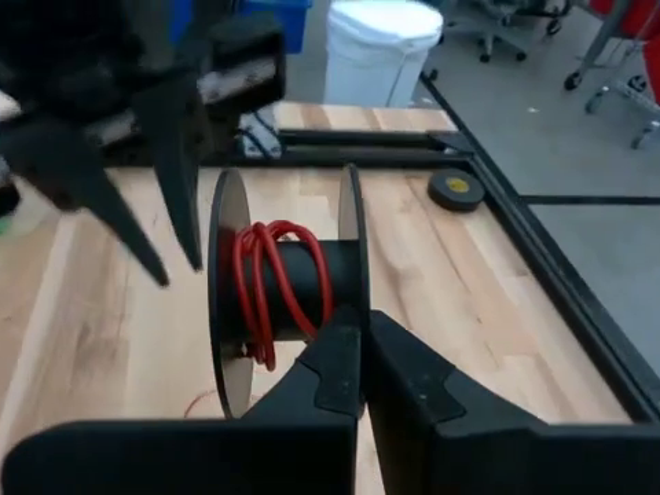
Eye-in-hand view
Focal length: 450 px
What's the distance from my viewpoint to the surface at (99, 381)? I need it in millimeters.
359 millimeters
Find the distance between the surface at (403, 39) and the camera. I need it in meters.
1.555 meters
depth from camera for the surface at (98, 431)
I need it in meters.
0.034 meters
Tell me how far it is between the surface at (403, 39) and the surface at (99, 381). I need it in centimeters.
152.7 centimeters
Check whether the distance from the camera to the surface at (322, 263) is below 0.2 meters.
Yes
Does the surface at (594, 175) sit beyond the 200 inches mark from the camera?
No
